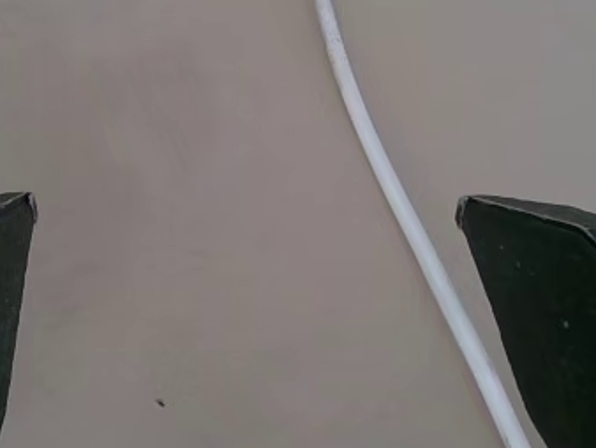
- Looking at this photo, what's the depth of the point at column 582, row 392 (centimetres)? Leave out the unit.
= 8.4
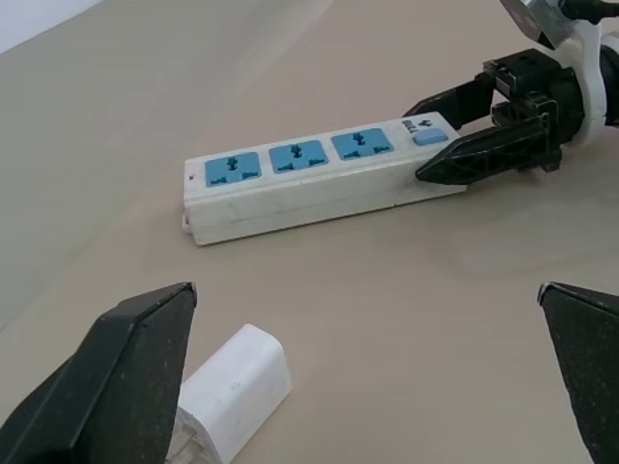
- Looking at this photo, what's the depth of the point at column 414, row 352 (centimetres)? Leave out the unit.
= 24.1
